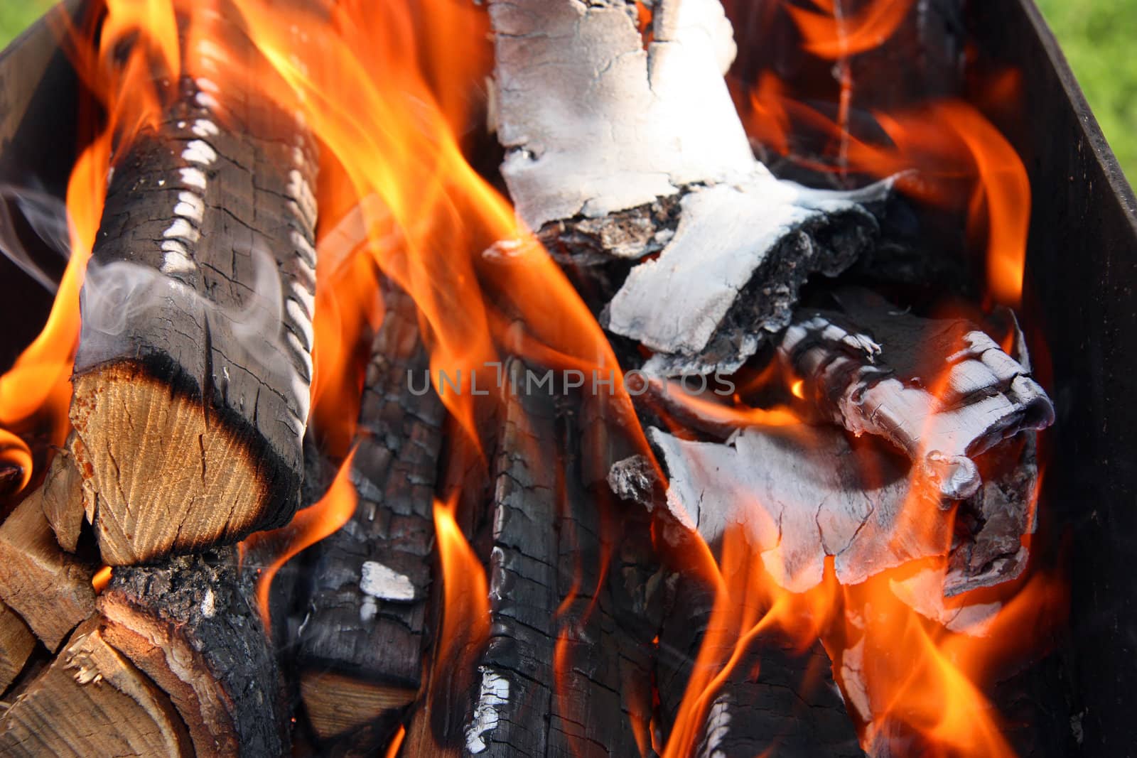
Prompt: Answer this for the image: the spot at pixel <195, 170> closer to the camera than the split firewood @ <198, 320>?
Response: No

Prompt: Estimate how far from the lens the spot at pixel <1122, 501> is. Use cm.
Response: 40.6 centimeters

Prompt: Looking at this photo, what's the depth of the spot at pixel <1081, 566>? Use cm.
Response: 43.5 centimeters

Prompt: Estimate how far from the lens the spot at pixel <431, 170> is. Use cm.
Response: 55.4 centimeters

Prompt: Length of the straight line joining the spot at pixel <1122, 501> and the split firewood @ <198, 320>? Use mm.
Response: 331 millimeters

